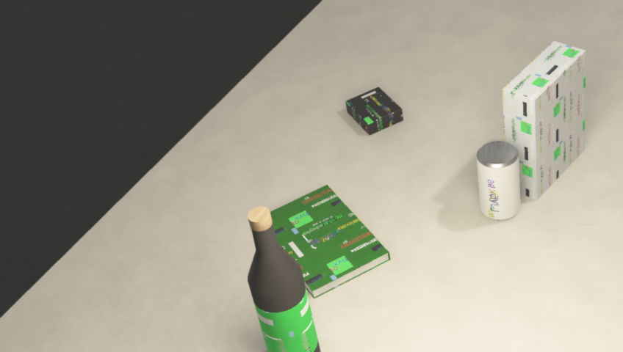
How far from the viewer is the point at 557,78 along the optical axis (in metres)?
1.628

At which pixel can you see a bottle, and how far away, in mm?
[279, 291], 1403 mm

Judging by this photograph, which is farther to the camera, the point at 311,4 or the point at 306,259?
the point at 311,4

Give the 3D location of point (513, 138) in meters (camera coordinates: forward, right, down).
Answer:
(1.679, 0.327, -0.060)

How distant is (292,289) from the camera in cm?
141.0

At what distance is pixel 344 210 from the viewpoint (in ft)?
5.775

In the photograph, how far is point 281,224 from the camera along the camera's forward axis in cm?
175.9

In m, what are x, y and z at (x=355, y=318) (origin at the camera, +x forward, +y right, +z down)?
(1.596, 0.068, 0.220)

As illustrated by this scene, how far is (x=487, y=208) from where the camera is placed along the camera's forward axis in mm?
1699

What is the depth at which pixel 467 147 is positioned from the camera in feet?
6.106

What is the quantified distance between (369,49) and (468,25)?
0.212 metres

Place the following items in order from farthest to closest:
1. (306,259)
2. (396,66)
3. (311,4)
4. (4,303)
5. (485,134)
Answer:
1. (311,4)
2. (4,303)
3. (396,66)
4. (485,134)
5. (306,259)

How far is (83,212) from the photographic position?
3.201m

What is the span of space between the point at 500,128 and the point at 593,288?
0.418 meters

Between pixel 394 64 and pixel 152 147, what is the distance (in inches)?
58.22

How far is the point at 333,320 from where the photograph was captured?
1.600 m

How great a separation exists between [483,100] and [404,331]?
0.577m

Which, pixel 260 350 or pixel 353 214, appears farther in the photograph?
pixel 353 214
